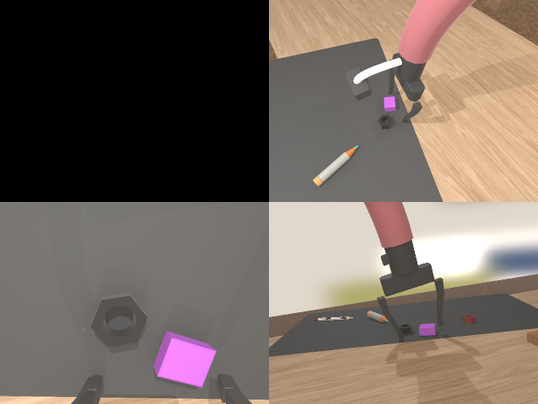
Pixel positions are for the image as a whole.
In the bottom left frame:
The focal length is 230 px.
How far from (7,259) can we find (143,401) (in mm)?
139

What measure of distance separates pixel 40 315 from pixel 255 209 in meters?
0.173

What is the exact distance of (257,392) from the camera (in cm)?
19.0

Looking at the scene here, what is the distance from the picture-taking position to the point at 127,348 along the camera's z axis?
172 millimetres

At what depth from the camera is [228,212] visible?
16.2cm

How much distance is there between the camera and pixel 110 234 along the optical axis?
15.8cm

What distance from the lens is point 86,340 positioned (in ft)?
0.553

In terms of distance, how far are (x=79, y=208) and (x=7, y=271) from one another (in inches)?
2.41

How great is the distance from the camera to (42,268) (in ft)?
0.518

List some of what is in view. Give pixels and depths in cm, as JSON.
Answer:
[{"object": "block", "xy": [184, 359], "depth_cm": 15.7}]

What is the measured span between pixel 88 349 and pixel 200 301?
0.090m

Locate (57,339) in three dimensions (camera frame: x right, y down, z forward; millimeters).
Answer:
(-53, 25, 166)

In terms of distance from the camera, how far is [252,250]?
169 millimetres

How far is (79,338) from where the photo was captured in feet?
0.550

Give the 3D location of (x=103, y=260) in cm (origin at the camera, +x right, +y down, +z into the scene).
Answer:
(-2.1, -2.9, 16.0)
